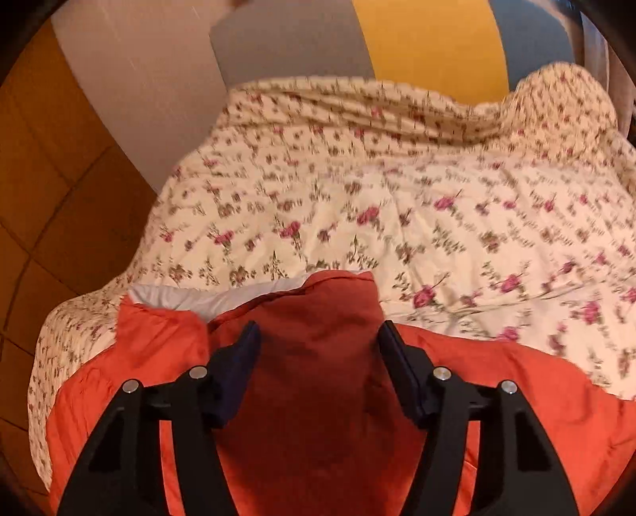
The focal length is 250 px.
the spot at pixel (x=163, y=398) range from camera: 6.2 centimeters
the flowered bedspread near (x=398, y=191) range from camera: 28.9 centimeters
the spot at pixel (x=520, y=219) range from camera: 21.9 centimeters
the spot at pixel (x=444, y=303) range from camera: 20.3 centimeters
the spot at pixel (x=416, y=99) range from camera: 40.2 centimeters
